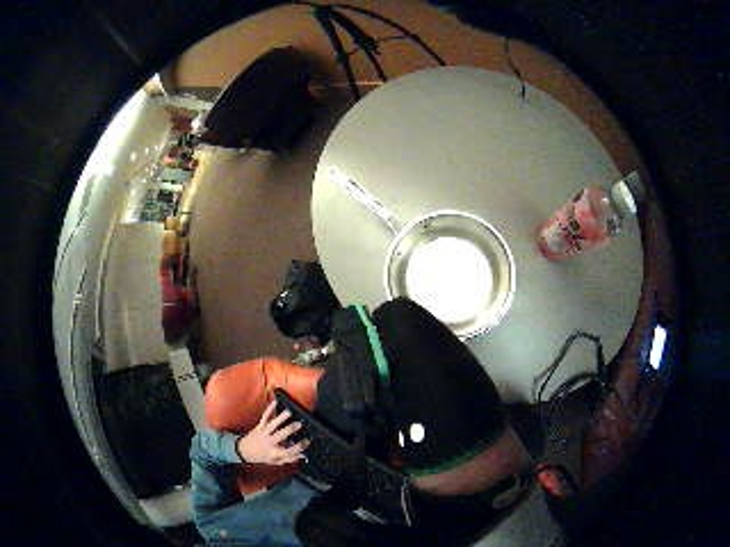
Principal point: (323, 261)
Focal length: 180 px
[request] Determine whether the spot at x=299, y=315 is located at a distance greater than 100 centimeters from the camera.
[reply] no
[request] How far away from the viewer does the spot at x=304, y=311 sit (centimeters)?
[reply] Roughly 86.2 centimeters.
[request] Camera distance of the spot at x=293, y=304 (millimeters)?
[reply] Roughly 861 millimeters.
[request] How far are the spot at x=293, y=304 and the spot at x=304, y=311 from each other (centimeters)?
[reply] I get 6.6 centimeters.
